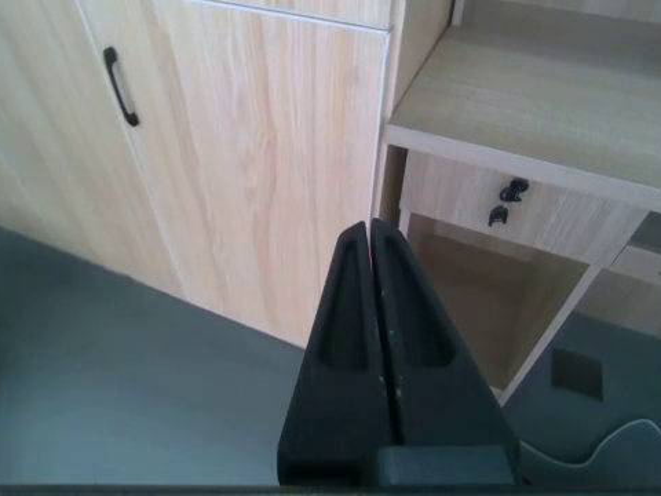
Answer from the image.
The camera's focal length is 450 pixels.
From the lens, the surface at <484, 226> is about 21.8 inches away.
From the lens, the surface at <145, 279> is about 37.1 inches away.
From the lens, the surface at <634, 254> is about 20.0 inches away.
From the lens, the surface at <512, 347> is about 33.7 inches away.
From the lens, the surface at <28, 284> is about 39.9 inches away.
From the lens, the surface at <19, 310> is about 38.3 inches away.
